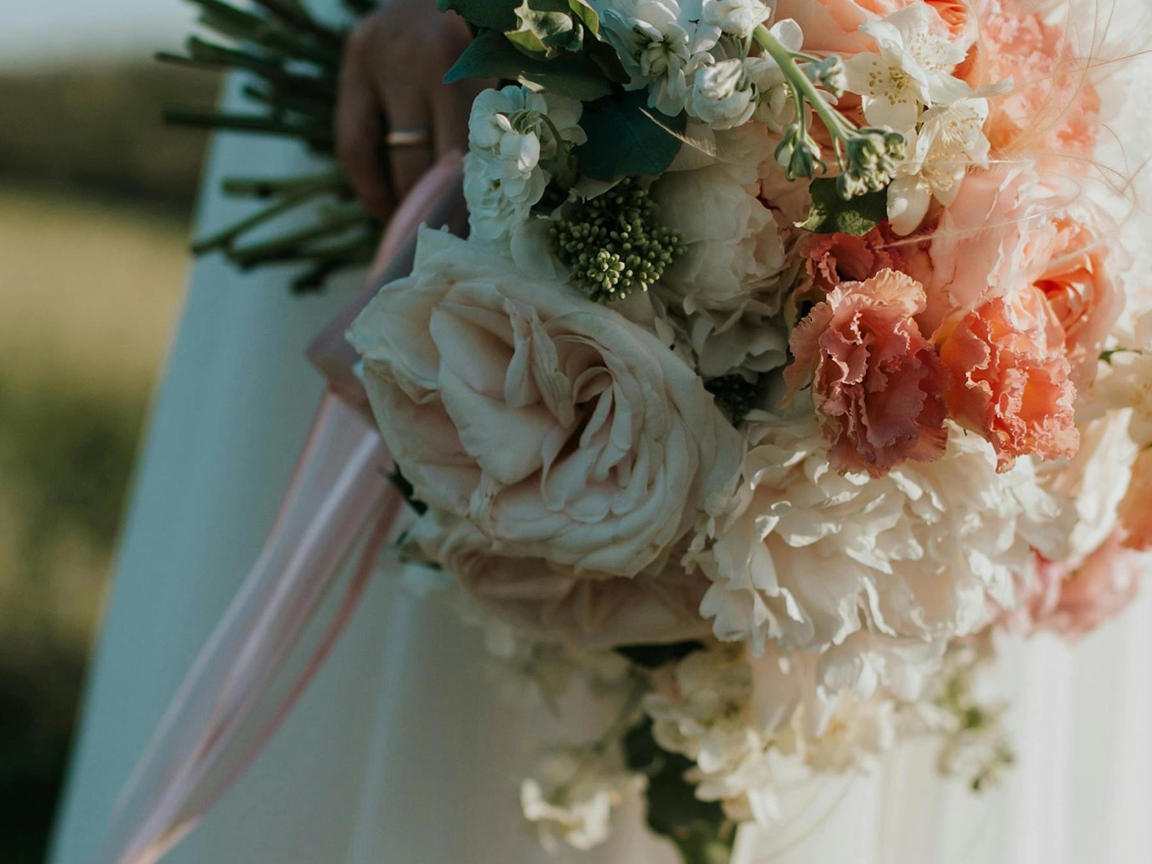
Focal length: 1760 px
Camera-to-white flower near [536, 410] range?
[A] 1241 mm
[B] 1925 mm
[C] 516 mm
[D] 800 mm
=> C
So how far away from us is the spot at pixel [471, 762] in this picture?
[A] 679 mm
[B] 3890 mm
[C] 1215 mm
[D] 2174 mm
=> A
camera to the coral carnation near [872, 373] distance pls
[A] 260 mm
[B] 136 mm
[C] 71 mm
[D] 498 mm
=> D
